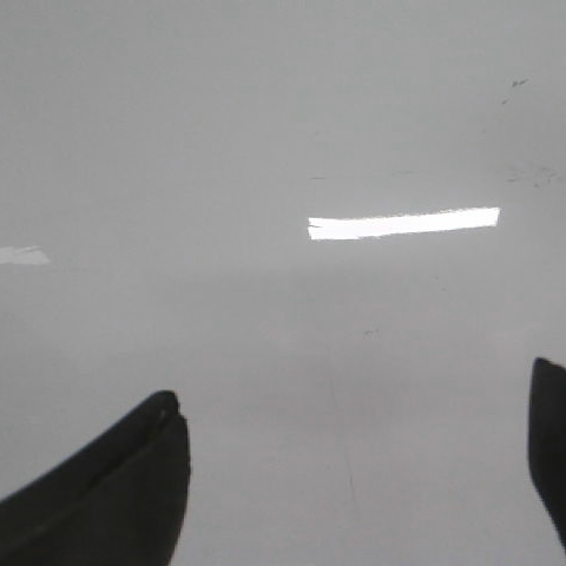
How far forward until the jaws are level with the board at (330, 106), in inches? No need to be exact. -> 11 in.
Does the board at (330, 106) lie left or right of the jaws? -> Left.
